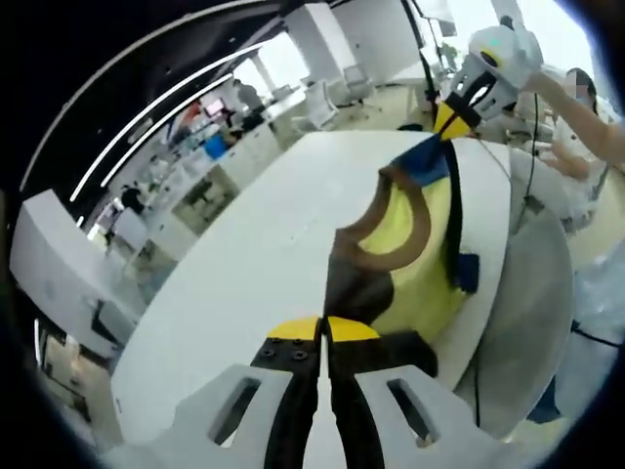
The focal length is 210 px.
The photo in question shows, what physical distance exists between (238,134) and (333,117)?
1.21 m

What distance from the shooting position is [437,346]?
0.31 metres

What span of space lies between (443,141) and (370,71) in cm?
533.0

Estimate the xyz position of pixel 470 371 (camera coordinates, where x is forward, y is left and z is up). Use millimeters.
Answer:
(246, -283, -268)

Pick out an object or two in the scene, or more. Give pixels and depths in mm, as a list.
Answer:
- round white table (254,274): 644 mm

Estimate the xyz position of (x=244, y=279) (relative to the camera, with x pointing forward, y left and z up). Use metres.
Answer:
(0.644, 0.254, -0.164)

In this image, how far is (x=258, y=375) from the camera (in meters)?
0.06

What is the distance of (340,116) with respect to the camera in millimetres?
3560

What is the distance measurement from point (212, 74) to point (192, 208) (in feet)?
16.59

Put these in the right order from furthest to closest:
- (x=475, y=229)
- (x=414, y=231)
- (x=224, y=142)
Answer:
(x=224, y=142) → (x=475, y=229) → (x=414, y=231)

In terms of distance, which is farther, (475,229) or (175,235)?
(175,235)

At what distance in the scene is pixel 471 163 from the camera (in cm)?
55.9

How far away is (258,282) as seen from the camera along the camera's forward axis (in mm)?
610

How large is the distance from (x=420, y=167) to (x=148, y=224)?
2801mm

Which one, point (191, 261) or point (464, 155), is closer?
point (464, 155)

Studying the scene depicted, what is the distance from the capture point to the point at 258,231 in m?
0.79

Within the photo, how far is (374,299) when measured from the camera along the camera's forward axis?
13.8 centimetres

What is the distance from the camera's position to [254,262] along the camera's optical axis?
680mm
